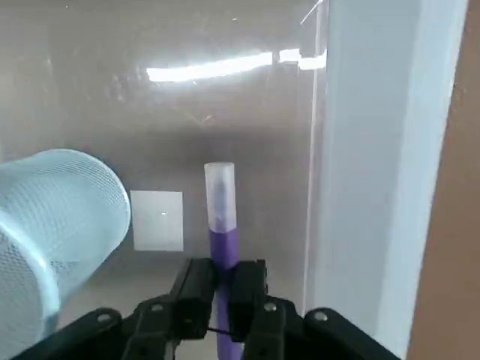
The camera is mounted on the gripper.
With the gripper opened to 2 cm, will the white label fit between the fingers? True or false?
false
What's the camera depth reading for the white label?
20.4 cm
